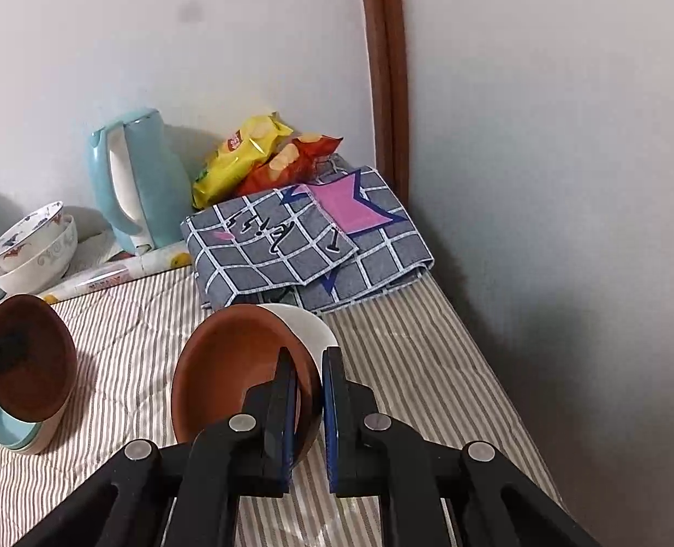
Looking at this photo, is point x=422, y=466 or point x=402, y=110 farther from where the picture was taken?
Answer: point x=402, y=110
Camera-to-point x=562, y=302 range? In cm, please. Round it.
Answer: 32
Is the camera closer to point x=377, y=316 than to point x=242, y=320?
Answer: No.
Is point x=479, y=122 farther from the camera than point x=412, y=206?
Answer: No.
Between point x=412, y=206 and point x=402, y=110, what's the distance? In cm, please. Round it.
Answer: 19
